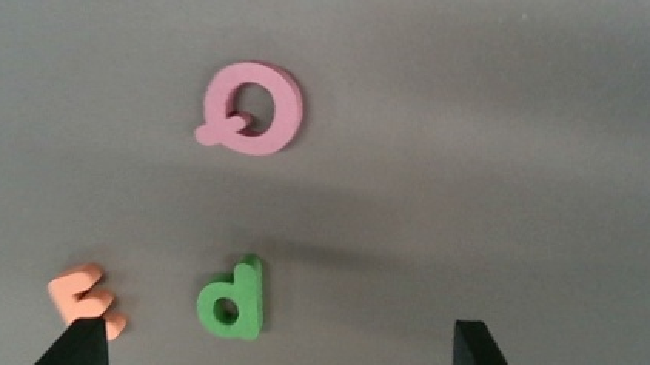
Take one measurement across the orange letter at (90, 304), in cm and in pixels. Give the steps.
Physical size ~ 2.4 cm
Edge pixels: (61, 319), (113, 293)
Apparent size = sqrt((113 - 61)**2 + (319 - 293)**2) = 58 px
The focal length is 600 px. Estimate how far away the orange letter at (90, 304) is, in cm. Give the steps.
Distance = focal length * physical size / apparent size = 600 * 2.4 / 58 = 24.8 cm
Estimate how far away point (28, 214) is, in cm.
23.7
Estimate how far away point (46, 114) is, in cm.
22.3
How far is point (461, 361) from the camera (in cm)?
14.1
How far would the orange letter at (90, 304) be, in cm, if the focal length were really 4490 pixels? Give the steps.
Distance = focal length * physical size / apparent size = 4490 * 2.4 / 58 = 185.8 cm
